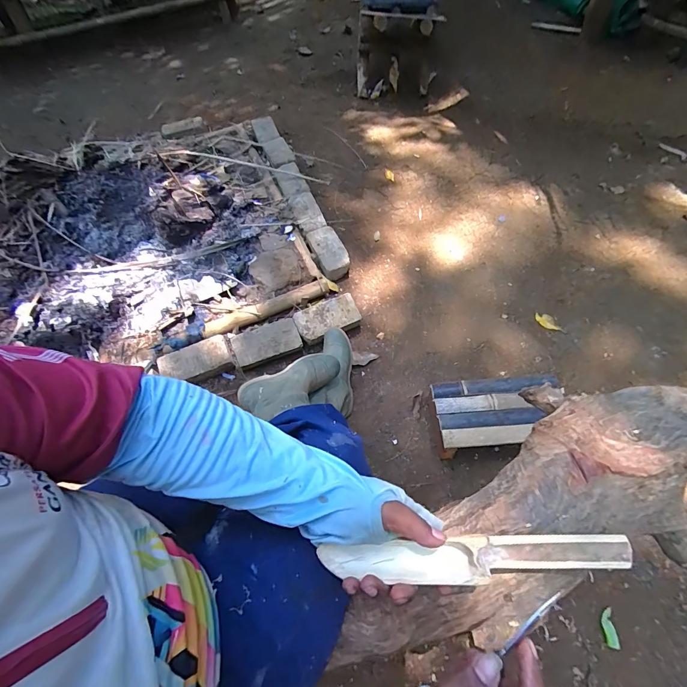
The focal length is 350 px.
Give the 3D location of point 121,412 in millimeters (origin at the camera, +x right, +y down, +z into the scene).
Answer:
(-191, 59, 303)

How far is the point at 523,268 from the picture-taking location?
134.5cm

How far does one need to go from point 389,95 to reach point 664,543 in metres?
2.416

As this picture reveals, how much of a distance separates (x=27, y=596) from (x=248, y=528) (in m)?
0.238

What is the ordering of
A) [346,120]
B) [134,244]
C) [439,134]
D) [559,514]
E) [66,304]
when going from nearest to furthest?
[559,514] < [66,304] < [134,244] < [439,134] < [346,120]

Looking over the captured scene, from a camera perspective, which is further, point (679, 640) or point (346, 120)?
point (346, 120)

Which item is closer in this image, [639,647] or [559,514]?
[559,514]

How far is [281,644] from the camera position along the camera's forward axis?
34.1 centimetres

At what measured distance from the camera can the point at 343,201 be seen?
63.65 inches

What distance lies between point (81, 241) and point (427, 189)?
155.3 cm

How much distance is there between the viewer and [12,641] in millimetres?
172

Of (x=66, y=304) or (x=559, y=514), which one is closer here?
(x=559, y=514)

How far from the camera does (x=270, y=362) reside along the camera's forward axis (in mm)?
1173

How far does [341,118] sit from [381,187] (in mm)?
732

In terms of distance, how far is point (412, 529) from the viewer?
0.310m

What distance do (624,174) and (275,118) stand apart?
1.914 meters

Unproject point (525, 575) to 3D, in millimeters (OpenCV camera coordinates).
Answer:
(183, 234, 357)

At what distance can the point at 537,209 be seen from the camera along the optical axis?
4.887 feet

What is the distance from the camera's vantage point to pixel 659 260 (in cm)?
131.5

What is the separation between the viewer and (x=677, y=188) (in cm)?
154.4

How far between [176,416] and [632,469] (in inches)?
18.23

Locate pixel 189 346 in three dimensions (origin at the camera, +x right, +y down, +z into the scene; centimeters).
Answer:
(-49.8, 1.1, 114.4)

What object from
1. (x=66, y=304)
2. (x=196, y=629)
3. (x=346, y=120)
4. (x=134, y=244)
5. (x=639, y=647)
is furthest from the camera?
(x=346, y=120)
